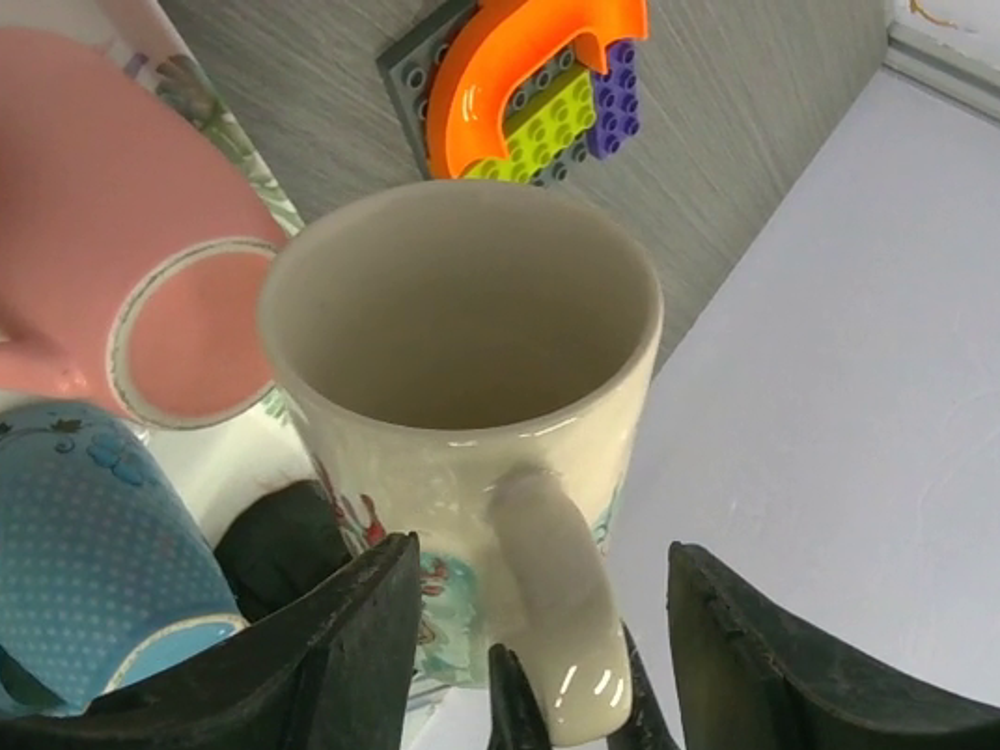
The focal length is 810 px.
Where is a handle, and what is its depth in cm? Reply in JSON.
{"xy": [568, 638], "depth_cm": 15.0}
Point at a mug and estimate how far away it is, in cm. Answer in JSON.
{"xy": [111, 237], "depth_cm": 18.0}
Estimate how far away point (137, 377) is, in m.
0.19
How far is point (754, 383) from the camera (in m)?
0.76
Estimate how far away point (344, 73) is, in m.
0.31
